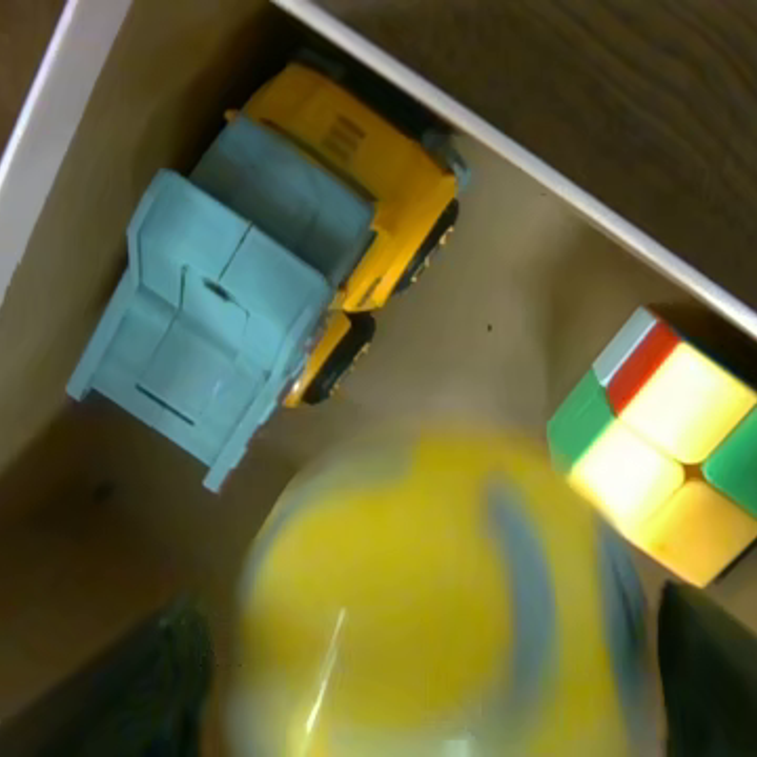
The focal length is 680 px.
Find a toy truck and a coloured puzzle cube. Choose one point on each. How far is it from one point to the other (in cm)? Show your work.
Toy truck: at (278, 240), depth ≈ 14.8 cm
Coloured puzzle cube: at (680, 448), depth ≈ 17.3 cm
Difference in the image plane ≈ 10.8 cm
Depth difference = 17.3 − 14.8 = 2.5 cm
Total distance = √(difference in the image plane² + depth difference²) = √(10.8² + 2.5²) = 11.1 cm
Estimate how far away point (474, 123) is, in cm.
11.7
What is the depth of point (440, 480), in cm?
10.4
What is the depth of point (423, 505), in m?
0.101
